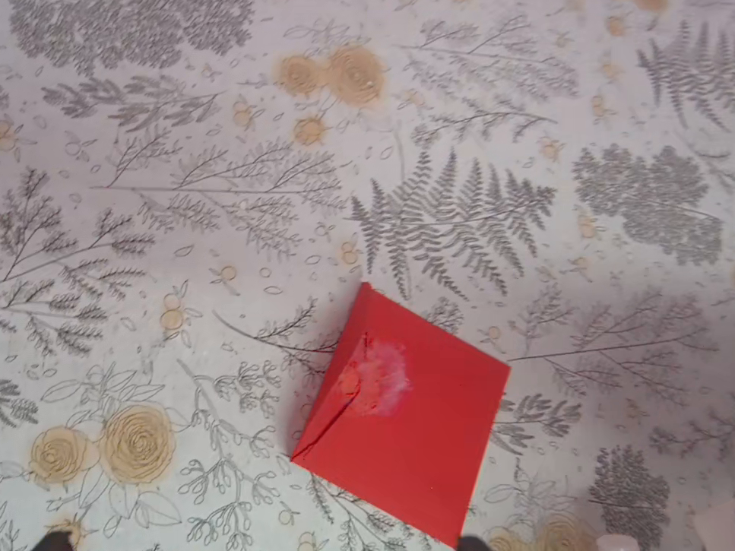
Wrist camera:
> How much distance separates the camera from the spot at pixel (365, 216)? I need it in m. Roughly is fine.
0.32 meters.
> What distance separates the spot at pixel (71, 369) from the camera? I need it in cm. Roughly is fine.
24 centimeters.
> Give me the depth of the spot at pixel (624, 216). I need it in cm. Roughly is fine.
39 centimeters.
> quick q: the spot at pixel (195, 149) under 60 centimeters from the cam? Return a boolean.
True
